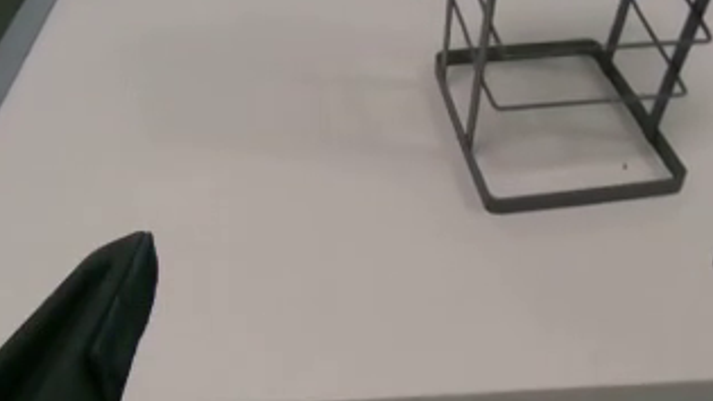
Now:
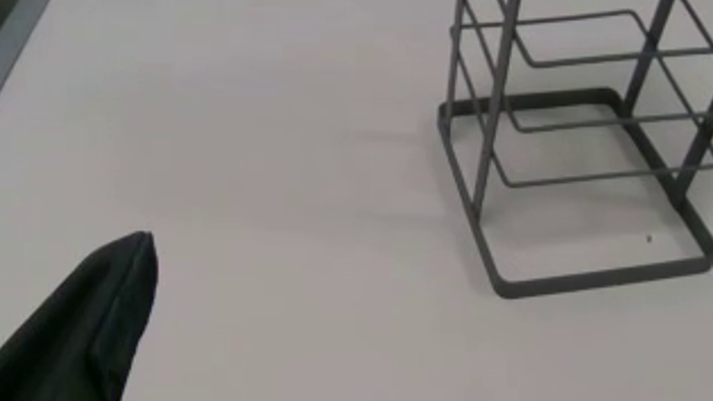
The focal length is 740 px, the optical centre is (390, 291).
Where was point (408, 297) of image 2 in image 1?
[407, 214]
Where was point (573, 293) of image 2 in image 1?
[556, 210]
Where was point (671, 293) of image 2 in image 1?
[647, 211]
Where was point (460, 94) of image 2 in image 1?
[456, 42]
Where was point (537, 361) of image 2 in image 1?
[523, 265]
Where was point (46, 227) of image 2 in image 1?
[78, 157]
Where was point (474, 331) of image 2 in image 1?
[466, 241]
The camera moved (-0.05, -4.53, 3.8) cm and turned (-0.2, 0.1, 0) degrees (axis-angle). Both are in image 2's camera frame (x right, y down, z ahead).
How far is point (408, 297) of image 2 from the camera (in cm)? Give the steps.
Same point in image 1: (407, 214)
Lens distortion: small
With the camera's turn undone = (407, 214) rotated by (0.2, -0.1, 0) degrees = (406, 211)
Shift in y = 211 − 297 = -86 px
Pixels from centre = 211 − 291 = -80 px
Depth = (focal length × move down − pixels from centre × move ahead) ÷ shift = (740 × (-4.53) − (-80) × 3.8) ÷ (-86) = (-3352.2 − (-304)) ÷ (-86) = -3048.2 ÷ (-86) = 35.4 cm
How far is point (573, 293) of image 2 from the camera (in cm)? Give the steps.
Same point in image 1: (556, 210)
Lens distortion: small
With the camera's turn undone = (556, 210) rotated by (0.2, -0.1, 0) degrees = (555, 207)
Shift in y = 207 − 293 = -86 px
Pixels from centre = 207 − 291 = -84 px
Depth = (focal length × move down − pixels from centre × move ahead) ÷ shift = (740 × (-4.53) − (-84) × 3.8) ÷ (-86) = (-3352.2 − (-319.2)) ÷ (-86) = -3033 ÷ (-86) = 35.3 cm
